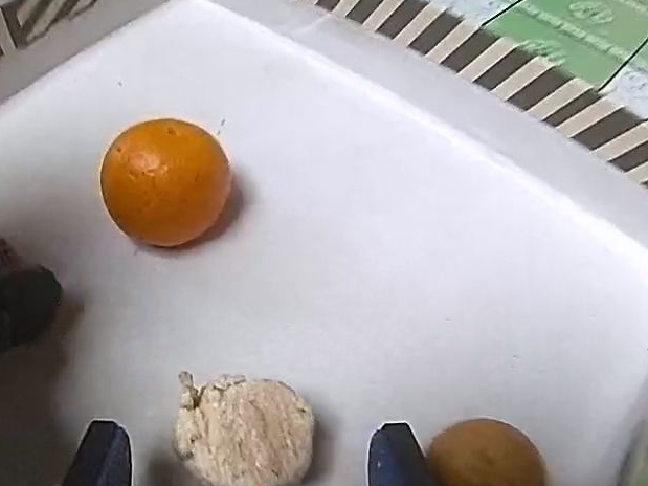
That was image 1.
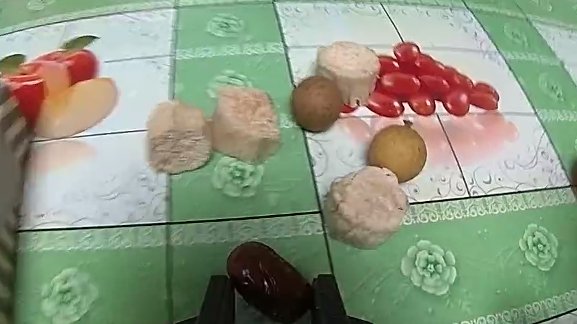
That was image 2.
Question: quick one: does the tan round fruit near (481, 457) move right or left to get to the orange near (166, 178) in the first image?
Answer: left

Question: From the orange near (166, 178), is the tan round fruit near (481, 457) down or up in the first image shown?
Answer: down

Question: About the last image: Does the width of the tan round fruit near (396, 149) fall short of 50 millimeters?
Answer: Yep

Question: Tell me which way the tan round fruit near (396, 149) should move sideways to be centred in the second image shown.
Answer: left

